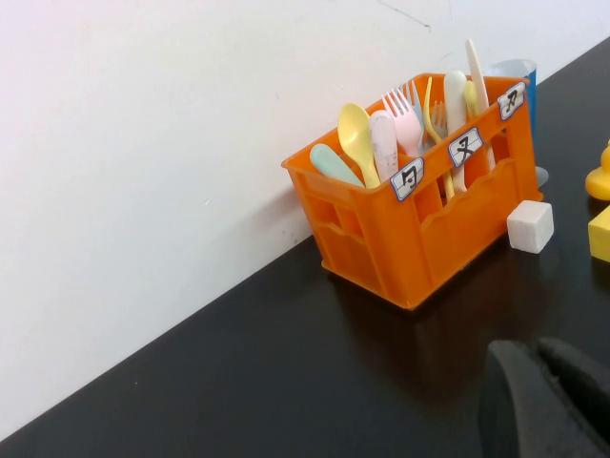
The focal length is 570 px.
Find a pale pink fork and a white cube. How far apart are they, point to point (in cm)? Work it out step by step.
Pale pink fork: at (405, 118), depth ≈ 52.8 cm
White cube: at (530, 219), depth ≈ 52.0 cm
Difference across the image ≈ 14.4 cm
Depth difference = 52.8 - 52.0 = 0.8 cm
Distance = sqrt(difference across the image^2 + depth difference^2) = sqrt(14.4^2 + 0.8^2) = 14.4 cm
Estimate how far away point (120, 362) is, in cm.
61.5
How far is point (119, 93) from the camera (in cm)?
53.9
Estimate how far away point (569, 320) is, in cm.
45.3
